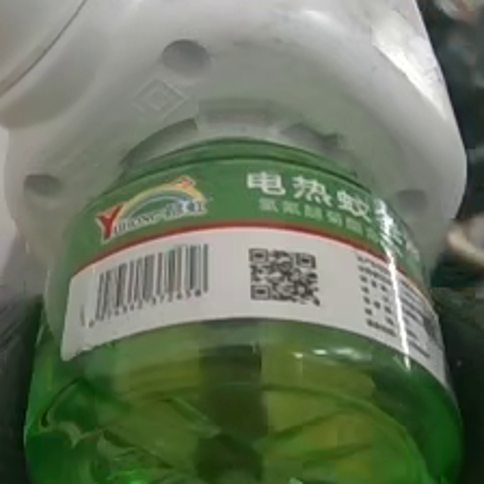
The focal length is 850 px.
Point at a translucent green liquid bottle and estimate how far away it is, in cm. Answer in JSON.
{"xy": [219, 316], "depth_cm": 7.2}
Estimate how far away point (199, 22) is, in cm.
9.3
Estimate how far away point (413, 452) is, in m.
0.078
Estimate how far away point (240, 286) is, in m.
0.073
